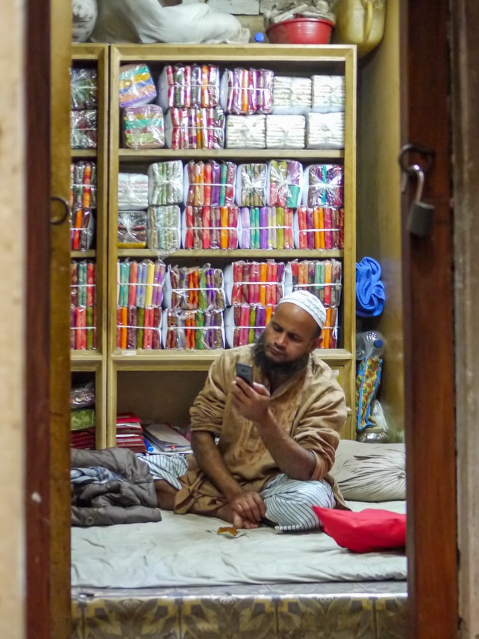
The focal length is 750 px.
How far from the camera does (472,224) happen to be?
1.42 m

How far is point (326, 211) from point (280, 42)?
0.91m

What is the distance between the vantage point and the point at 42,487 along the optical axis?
1295 mm

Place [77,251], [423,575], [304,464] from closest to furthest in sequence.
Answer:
1. [423,575]
2. [304,464]
3. [77,251]

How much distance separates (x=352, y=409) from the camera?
151 inches

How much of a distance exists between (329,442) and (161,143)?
1891 millimetres

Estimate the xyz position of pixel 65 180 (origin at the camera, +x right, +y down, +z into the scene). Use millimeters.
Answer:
(-322, -256, 1385)

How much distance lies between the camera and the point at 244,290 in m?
3.86

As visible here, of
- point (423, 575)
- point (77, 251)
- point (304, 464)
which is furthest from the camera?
point (77, 251)

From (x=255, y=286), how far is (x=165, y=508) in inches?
54.0

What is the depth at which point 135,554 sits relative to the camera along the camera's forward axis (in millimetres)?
2228

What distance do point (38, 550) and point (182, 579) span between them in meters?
0.83

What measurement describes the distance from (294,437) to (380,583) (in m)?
0.75

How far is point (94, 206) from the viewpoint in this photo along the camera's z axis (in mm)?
3815

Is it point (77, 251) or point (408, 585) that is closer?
point (408, 585)

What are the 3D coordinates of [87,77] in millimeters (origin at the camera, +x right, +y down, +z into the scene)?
(-768, -1224, 3794)

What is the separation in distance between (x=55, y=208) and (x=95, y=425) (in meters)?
2.58

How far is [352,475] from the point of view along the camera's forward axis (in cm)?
315

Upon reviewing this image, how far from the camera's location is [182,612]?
1.91 metres

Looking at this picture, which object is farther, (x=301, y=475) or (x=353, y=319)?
(x=353, y=319)

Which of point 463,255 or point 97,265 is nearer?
point 463,255

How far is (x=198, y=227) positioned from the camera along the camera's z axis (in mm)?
3832

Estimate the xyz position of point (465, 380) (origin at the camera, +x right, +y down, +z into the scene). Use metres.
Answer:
(0.43, 0.12, 1.41)
